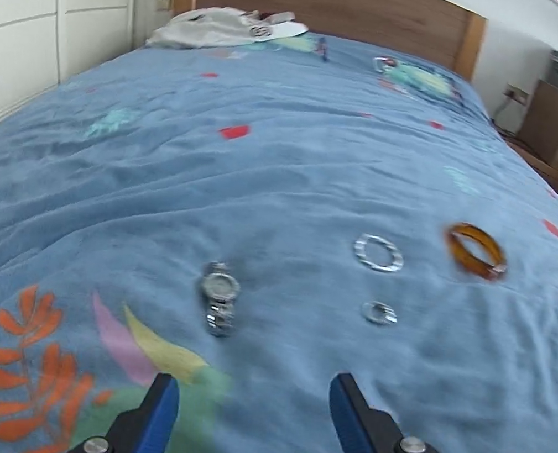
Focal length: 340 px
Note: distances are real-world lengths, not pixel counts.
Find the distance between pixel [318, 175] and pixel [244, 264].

Close to 161 mm.

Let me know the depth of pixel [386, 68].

1184 mm or so.

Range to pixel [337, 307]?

Somewhere near 229 mm.

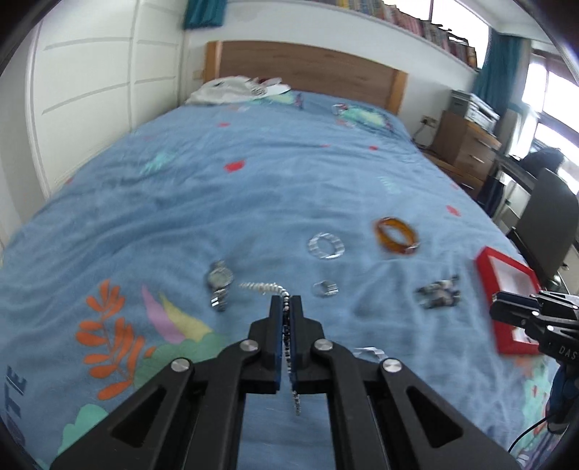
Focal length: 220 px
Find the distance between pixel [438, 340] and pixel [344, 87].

Close to 1736 mm.

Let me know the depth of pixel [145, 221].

260 mm or so.

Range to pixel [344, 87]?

Somewhere near 1334 mm.

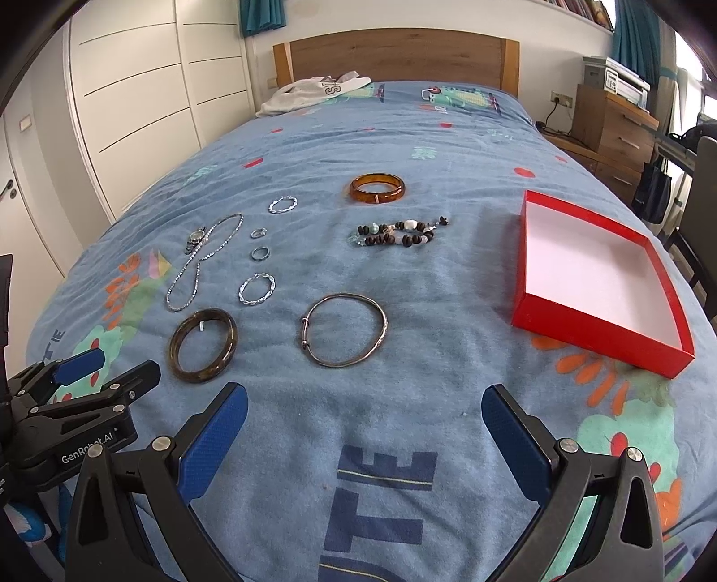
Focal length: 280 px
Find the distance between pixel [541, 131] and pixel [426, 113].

Close to 902 mm.

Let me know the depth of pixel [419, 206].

318 mm or so.

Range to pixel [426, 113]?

Somewhere near 811 mm.

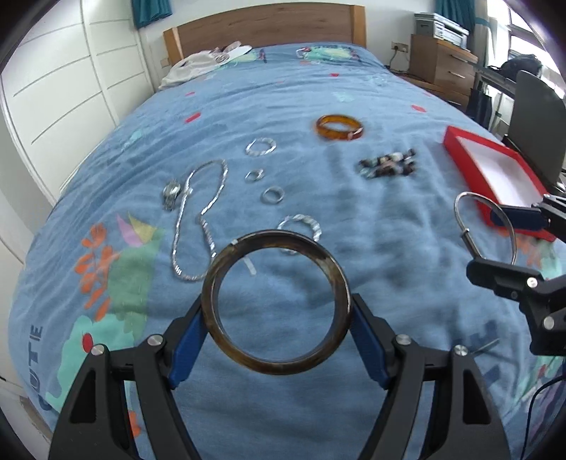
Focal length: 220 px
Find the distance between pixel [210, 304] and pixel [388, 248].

Close to 152 mm.

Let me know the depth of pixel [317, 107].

367 mm or so.

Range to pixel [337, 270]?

Somewhere near 111 mm.

